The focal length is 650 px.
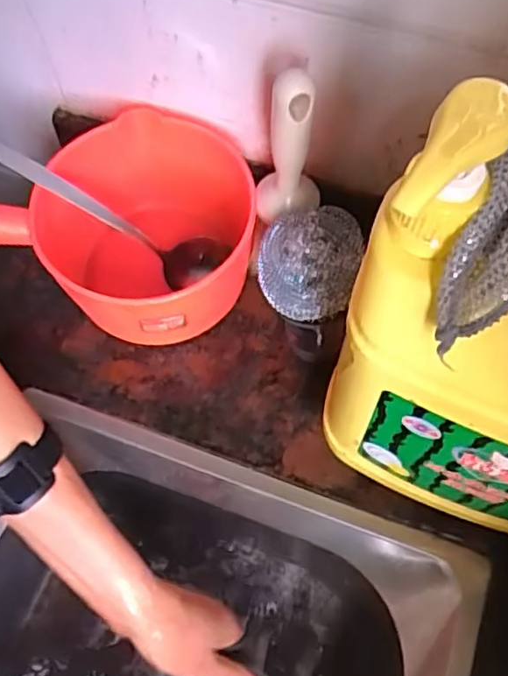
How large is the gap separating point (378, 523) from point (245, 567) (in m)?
0.192

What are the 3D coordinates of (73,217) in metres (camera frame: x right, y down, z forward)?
(-0.149, -0.099, 0.525)

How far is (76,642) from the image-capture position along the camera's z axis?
609 mm

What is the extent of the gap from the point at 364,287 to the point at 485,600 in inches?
11.63

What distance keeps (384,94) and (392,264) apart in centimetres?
21.3

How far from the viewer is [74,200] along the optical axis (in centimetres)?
51.8

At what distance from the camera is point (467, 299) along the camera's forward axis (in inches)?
10.36

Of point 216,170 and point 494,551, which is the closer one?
point 494,551

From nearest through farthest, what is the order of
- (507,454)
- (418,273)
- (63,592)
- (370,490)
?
(418,273) < (507,454) < (370,490) < (63,592)

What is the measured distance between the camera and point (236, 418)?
0.527 metres

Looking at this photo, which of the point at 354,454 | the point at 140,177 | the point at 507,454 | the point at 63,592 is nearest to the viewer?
the point at 507,454

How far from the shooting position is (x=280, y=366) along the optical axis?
547mm

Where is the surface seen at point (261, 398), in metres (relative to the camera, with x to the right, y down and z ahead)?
(0.006, 0.050, 0.534)

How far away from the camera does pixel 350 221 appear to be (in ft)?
1.533

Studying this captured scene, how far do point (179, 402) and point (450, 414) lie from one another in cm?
26.6

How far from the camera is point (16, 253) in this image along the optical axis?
0.575 m

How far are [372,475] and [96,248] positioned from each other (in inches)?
11.34

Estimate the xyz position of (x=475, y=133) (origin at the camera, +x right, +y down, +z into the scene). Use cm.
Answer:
(7.5, -7.0, 22.1)

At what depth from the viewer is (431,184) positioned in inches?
8.42

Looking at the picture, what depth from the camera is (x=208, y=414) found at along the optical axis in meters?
0.528

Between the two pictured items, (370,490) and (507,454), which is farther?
(370,490)

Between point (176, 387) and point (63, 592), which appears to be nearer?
point (176, 387)
